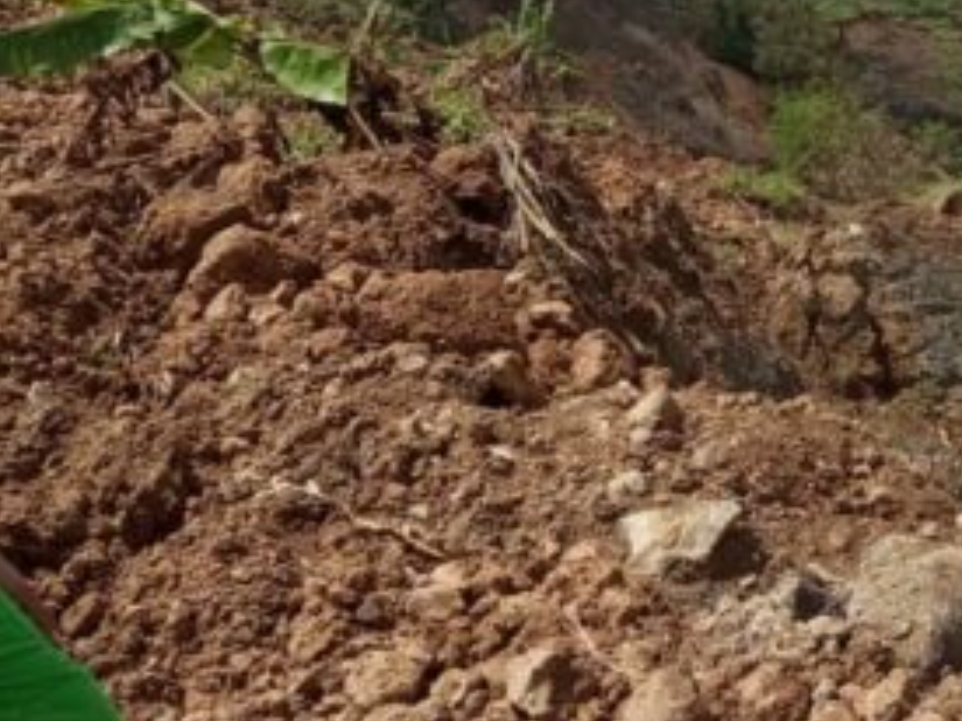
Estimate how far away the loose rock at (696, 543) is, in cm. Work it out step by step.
Edges: (621, 548), (754, 529)
Actual span ~ 22.5 cm
Span in pixels = sqrt((754 - 621)**2 + (548 - 529)**2) = 134 px
Focal length ~ 2270 px
Depth = focal length * actual span / span in pixels = 2270 * 22.5 / 134 = 381.2 cm
